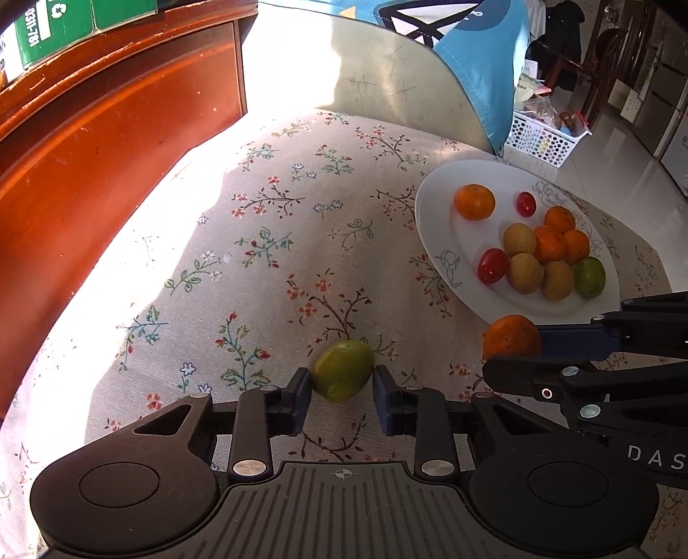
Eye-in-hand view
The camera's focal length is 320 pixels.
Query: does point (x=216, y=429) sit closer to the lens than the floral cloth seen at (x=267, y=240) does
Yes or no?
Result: Yes
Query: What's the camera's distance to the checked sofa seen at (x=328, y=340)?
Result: No checked sofa in this image
